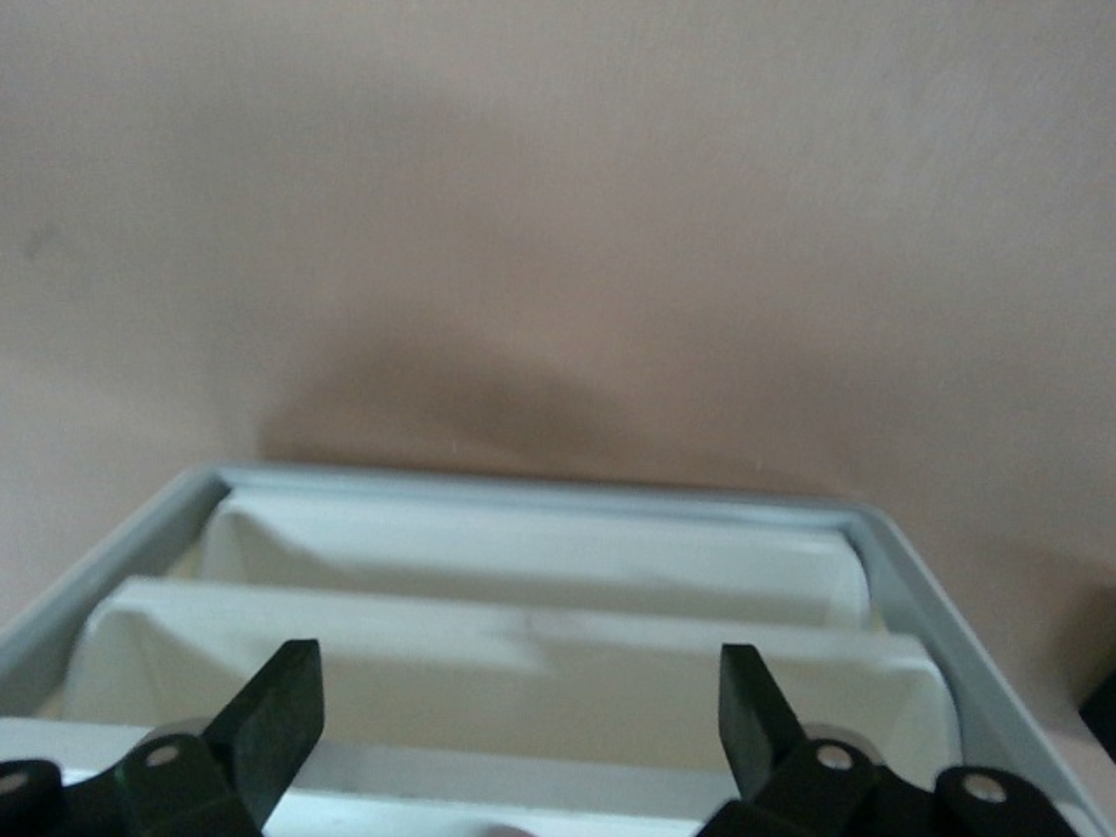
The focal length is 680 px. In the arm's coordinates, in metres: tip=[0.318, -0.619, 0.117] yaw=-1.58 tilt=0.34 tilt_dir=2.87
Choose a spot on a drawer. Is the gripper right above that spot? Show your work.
Drawer: at (523, 649)
Going straight down, the gripper lands at: (564, 455)
Offset right in the image ≈ -0.005 m
Offset up in the image ≈ -0.019 m
Image right, in the arm's axes = (cos(yaw), sin(yaw)) = (cos(-1.58), sin(-1.58)) = (-0.009, -1.000)
Image up, in the arm's axes = (-sin(yaw), cos(yaw)) = (1.000, -0.009)
Move = offset right × image right + offset up × image up = -0.005 × (-0.009, -1.000) + (-0.019) × (1.000, -0.009) = (-0.019, 0.005) m
Target = tip + move = (0.318, -0.619) + (-0.019, 0.005) = (0.299, -0.614) m
Length of the move = √((-0.019)² + 0.005²) = 0.01965 m
Lined up (within 0.02 m)? 0.01965 < 0.02, so yes
